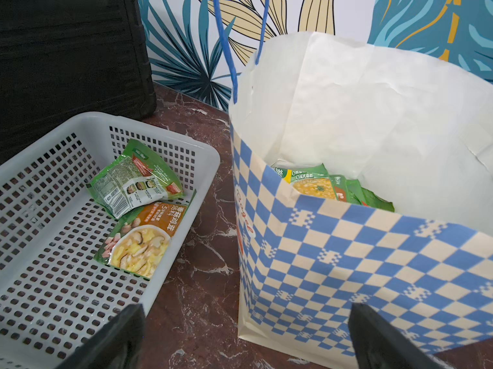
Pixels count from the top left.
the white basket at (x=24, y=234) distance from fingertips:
386 mm.
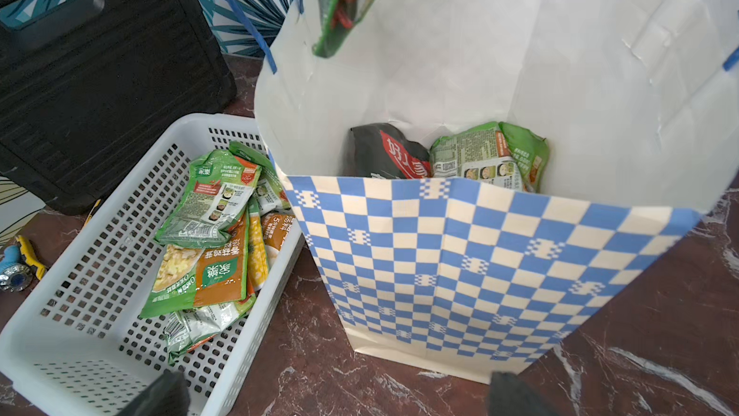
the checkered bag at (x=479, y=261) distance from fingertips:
101 mm.
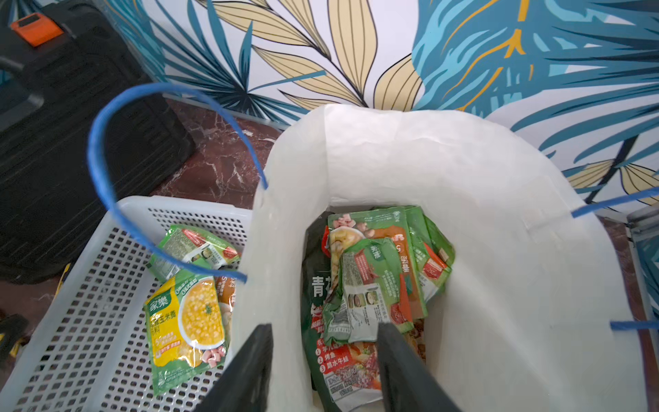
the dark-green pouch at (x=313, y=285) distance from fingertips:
250 mm.
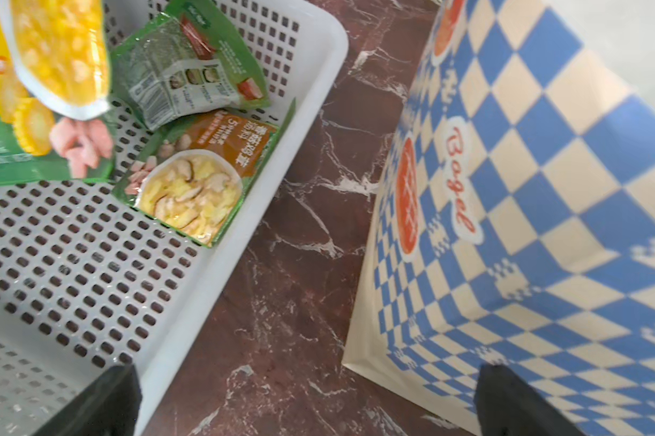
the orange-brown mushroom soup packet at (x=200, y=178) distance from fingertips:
243 mm.
